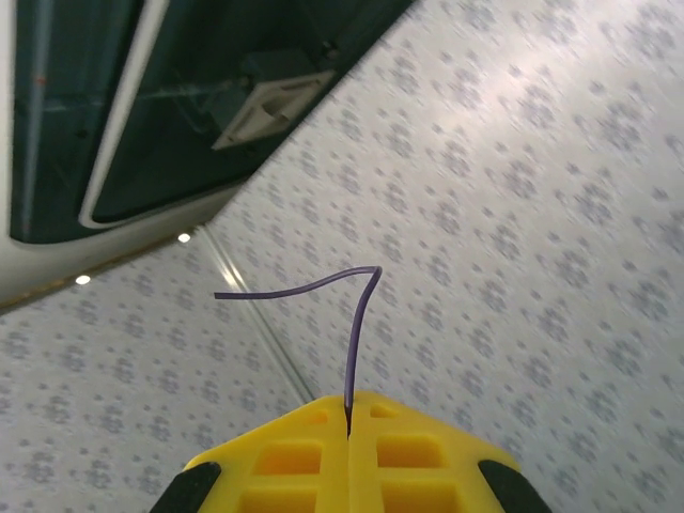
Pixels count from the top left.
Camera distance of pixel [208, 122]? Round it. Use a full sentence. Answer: From the viewpoint of this photo, pixel [208, 122] is 3.5m away.
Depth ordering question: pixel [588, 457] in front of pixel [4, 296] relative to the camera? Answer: Yes.
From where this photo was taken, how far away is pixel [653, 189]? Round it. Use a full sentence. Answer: Looking through the camera, pixel [653, 189] is about 0.4m away.
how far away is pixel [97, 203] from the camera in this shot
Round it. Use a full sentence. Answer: The range from the camera to pixel [97, 203] is 3.4m.
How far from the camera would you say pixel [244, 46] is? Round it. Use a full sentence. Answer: Pixel [244, 46] has a depth from the camera of 3.1m.
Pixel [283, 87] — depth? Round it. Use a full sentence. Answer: Judging by eye, pixel [283, 87] is 3.3m from the camera.
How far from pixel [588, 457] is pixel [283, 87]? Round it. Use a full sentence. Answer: The 3D distance between pixel [283, 87] and pixel [588, 457] comes to 3.3m.
